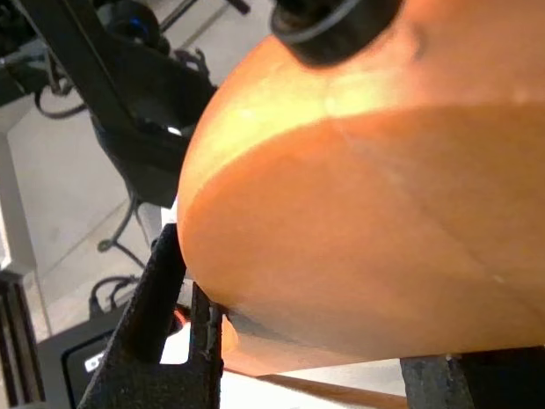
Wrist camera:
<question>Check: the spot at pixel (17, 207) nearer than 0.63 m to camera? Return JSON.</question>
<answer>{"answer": false}</answer>
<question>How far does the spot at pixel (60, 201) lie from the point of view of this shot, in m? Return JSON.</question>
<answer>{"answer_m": 1.50}</answer>
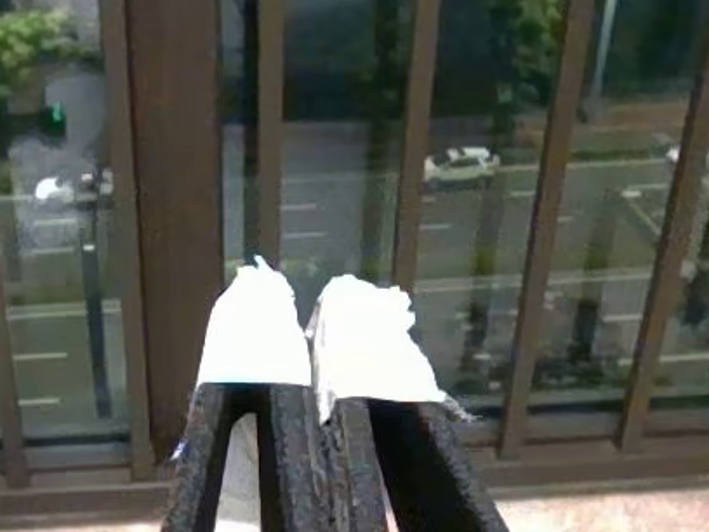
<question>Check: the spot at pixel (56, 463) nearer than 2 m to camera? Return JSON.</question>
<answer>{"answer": true}</answer>
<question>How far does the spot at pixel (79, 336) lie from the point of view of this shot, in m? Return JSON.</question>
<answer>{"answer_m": 1.07}</answer>
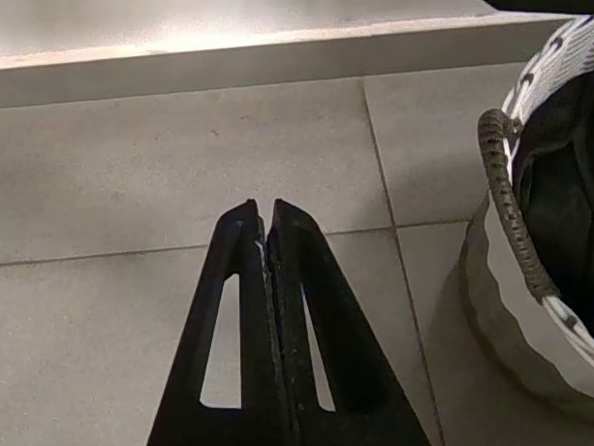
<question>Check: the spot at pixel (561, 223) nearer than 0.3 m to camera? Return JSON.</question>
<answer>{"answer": false}</answer>
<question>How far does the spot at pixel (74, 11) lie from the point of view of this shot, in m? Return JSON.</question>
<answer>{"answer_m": 0.72}</answer>
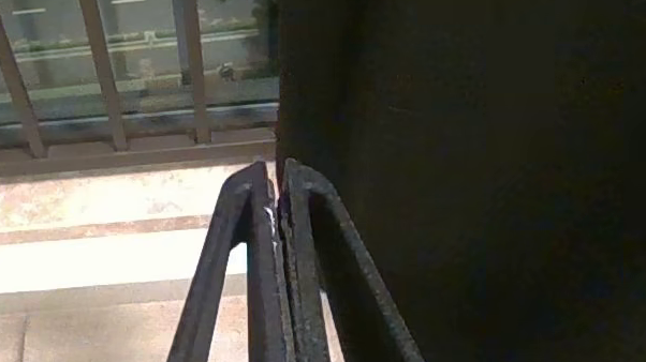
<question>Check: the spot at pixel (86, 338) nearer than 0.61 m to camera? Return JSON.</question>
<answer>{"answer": false}</answer>
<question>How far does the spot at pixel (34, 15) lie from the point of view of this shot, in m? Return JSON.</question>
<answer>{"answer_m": 0.87}</answer>
